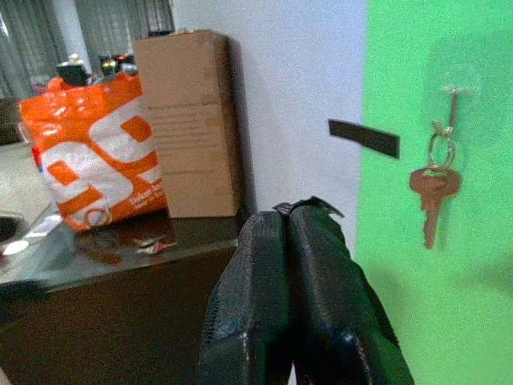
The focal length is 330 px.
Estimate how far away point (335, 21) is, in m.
0.294
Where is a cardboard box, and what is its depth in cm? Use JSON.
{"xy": [187, 119], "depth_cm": 68.6}
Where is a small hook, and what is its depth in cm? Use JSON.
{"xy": [453, 95], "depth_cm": 18.2}
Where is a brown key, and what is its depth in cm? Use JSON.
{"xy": [434, 193], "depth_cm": 20.1}
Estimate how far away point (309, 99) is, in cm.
38.1
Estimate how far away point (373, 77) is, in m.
0.251
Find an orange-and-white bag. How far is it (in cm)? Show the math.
Location: (91, 160)
Opposite edges: (77, 87), (108, 223)
Apparent span = sqrt((108 - 77)^2 + (223 - 87)^2) = 139 px
Real span: about 31.2 cm
Depth = focal length * real span / apparent span = 330 * 31.2 / 139 = 74.1 cm
